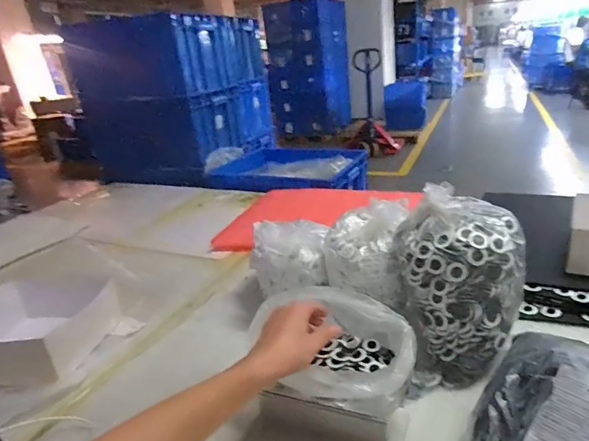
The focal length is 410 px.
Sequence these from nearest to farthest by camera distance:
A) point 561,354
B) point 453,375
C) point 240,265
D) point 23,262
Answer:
point 561,354, point 453,375, point 240,265, point 23,262

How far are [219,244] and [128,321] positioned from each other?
32.8 centimetres

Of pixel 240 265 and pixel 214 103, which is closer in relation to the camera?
pixel 240 265

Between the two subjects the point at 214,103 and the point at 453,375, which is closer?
the point at 453,375

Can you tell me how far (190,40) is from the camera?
1453 millimetres

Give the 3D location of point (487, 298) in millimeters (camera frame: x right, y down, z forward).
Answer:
(269, 108, 543)

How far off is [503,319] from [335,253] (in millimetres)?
276

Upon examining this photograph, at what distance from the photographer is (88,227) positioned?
126.7cm

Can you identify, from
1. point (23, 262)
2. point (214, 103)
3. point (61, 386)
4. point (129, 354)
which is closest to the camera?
point (61, 386)

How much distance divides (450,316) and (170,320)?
0.518m

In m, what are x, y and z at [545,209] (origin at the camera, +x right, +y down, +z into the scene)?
(0.596, -0.025, 0.917)

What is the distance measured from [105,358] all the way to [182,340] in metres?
0.125

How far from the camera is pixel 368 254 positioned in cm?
66.3

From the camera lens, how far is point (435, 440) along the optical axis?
0.522 metres

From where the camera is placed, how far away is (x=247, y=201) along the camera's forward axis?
1.336 meters

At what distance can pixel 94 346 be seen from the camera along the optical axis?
29.33 inches

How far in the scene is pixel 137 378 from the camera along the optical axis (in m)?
0.694

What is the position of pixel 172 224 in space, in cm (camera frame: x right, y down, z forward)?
(-35.7, 1.1, 125.1)

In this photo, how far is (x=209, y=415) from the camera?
0.391 metres

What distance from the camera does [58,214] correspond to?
135.3 cm

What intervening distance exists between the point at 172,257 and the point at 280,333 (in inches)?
22.98

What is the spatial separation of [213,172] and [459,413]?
1.251 meters

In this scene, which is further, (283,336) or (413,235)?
(413,235)
